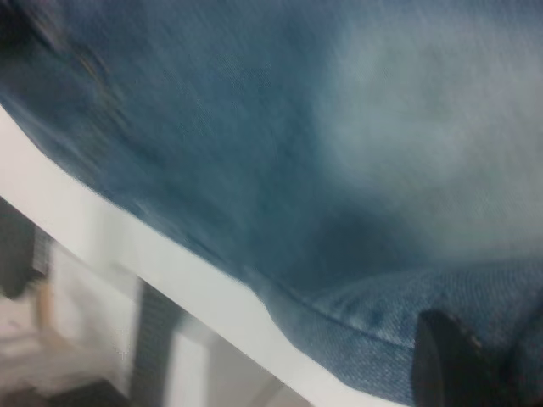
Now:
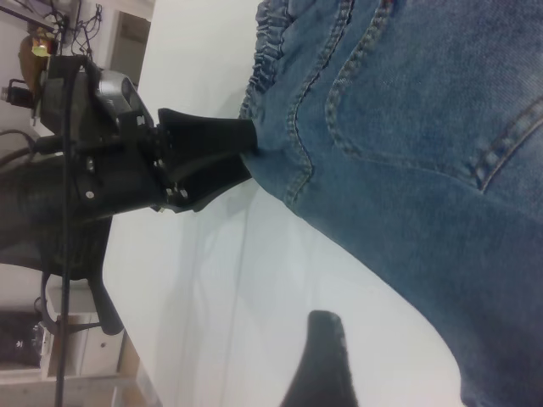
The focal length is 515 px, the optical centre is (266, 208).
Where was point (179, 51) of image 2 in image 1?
out of view
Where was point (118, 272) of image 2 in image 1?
out of view
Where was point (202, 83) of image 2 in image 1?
out of view
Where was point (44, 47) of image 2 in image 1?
out of view
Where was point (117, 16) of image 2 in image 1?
out of view
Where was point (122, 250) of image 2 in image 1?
out of view
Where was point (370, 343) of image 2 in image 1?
on the gripper
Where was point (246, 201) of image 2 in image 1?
out of view
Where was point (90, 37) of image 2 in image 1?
out of view
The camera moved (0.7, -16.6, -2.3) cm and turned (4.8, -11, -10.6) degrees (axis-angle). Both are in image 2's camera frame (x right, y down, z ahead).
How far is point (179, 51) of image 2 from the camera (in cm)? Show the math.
Same point in image 1: out of view, so can't triangulate
Depth by eye ~ 64.9 cm
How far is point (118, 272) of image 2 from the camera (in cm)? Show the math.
Same point in image 1: out of view, so can't triangulate
Depth by eye ~ 77.0 cm
